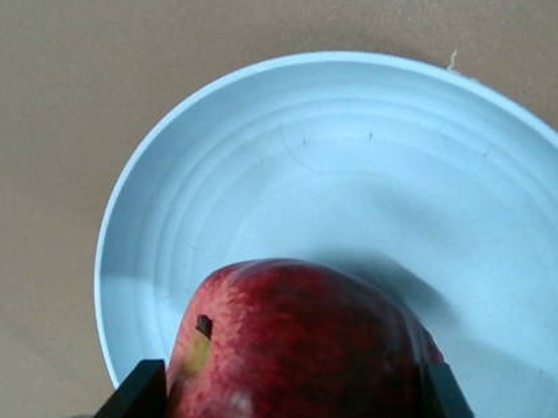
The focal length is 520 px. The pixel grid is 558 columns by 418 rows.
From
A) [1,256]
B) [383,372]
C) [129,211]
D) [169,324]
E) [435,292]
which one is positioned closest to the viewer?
[383,372]

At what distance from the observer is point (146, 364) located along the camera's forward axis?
0.156 meters

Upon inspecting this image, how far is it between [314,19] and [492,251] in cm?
9.7

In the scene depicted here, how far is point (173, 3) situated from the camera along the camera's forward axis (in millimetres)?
193

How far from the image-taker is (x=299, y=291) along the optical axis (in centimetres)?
14.5

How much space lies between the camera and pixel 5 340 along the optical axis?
275 mm

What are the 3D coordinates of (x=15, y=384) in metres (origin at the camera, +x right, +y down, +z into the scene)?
(-0.136, 0.091, 0.280)

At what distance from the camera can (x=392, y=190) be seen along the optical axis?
0.171 meters

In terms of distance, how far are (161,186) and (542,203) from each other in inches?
5.09

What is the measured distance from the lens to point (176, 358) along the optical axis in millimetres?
151

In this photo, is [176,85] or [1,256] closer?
[176,85]

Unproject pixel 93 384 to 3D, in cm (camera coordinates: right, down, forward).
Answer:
(-8.9, 8.5, 25.7)

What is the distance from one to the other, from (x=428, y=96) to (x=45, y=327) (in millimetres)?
213

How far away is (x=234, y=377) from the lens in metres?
0.133

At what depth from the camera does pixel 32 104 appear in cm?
23.1

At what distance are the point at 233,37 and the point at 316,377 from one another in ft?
0.396

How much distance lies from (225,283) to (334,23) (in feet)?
0.303

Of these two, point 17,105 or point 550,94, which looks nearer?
point 550,94

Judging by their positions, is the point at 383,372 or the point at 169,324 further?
the point at 169,324

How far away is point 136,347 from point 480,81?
0.542ft

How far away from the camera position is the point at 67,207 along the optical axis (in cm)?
23.7

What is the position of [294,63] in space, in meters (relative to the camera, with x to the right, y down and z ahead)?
(0.005, -0.044, 0.154)

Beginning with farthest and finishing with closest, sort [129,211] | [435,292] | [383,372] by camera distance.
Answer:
1. [129,211]
2. [435,292]
3. [383,372]
